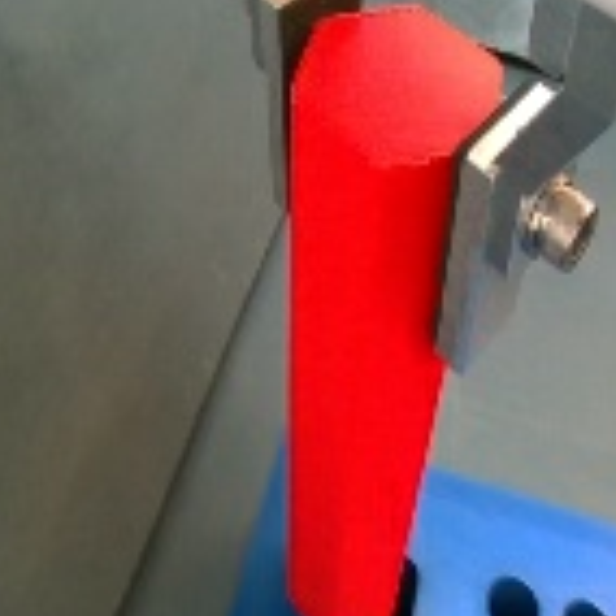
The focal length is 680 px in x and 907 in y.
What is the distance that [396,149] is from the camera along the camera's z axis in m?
0.12

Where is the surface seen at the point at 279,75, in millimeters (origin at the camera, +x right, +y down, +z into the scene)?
(-5, -34, 139)

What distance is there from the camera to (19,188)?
276 mm

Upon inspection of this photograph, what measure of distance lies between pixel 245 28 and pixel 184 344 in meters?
0.17

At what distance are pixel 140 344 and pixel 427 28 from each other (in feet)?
0.67

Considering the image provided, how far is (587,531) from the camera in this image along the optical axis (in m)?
0.25

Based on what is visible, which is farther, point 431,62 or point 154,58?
point 154,58

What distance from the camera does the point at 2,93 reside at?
0.28m

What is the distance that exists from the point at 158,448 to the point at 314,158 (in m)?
0.20

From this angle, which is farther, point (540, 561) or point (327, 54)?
point (540, 561)

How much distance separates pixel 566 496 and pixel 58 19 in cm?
28.2

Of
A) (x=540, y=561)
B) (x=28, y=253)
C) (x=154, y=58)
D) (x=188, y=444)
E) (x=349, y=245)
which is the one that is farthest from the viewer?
(x=154, y=58)

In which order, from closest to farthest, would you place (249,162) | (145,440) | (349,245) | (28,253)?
(349,245) < (28,253) < (145,440) < (249,162)

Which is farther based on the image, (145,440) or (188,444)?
(188,444)

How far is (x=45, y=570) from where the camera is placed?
9.91 inches

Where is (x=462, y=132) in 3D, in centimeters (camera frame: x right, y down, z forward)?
(2.7, -2.3, 12.0)

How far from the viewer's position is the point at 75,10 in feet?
1.05

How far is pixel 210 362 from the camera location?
339 millimetres

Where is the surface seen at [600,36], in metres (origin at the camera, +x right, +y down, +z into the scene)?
(0.041, -0.028, 0.095)

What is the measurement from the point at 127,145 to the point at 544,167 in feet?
0.83

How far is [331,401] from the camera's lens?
0.15m

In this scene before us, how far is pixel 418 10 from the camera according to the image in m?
0.14

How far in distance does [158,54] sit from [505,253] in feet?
0.92
